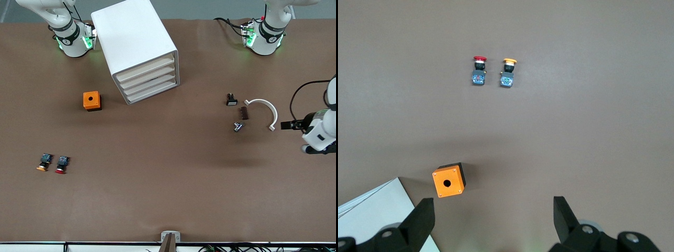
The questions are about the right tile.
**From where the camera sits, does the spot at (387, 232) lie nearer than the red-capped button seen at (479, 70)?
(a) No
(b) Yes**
b

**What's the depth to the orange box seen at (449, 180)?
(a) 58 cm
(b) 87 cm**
a

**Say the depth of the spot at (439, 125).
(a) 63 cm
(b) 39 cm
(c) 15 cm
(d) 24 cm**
a

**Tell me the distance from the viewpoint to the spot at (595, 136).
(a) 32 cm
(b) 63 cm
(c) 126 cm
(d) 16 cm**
b

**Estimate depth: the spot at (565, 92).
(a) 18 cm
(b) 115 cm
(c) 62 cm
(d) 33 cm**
c

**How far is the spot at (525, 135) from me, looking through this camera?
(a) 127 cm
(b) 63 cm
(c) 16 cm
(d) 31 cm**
b

